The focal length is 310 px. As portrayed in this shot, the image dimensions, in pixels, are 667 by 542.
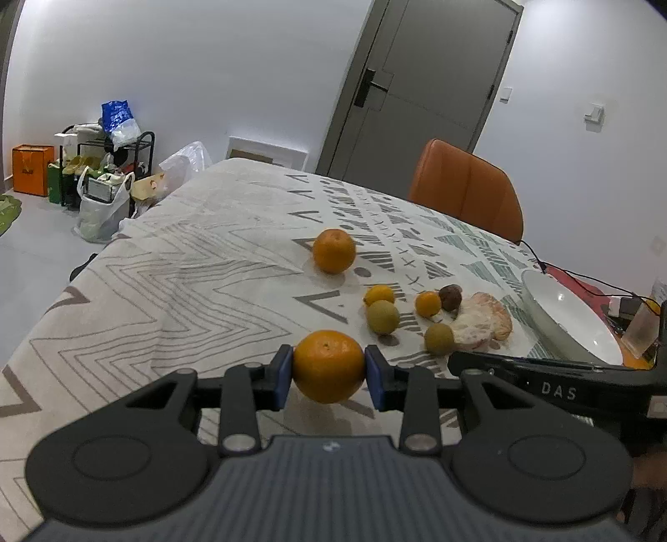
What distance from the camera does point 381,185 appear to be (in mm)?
1803

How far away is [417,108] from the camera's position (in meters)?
1.555

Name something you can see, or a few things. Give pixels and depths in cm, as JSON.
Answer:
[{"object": "patterned tablecloth", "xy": [188, 292], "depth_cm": 20.8}, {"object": "plate", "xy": [571, 314], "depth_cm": 38.5}]

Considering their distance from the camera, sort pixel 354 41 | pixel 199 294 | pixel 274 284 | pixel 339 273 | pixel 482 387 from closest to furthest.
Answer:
1. pixel 482 387
2. pixel 199 294
3. pixel 274 284
4. pixel 339 273
5. pixel 354 41

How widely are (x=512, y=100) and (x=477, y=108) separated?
255 millimetres

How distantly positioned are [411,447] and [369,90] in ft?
5.906

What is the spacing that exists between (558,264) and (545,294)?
0.857 metres

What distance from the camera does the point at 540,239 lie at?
3.712 feet

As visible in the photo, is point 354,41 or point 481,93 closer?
point 354,41

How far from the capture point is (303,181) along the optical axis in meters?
0.509

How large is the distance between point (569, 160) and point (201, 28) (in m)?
1.959

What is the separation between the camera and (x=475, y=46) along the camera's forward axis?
4.347ft

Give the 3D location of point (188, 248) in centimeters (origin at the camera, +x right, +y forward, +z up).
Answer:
(-12.5, 25.1, 2.6)

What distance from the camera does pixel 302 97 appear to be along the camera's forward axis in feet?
4.877

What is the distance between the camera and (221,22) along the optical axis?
1.178 meters

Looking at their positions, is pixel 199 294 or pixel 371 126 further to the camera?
pixel 371 126

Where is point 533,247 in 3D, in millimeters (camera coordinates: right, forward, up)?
(906, 1172, 139)

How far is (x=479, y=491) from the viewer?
0.136 ft
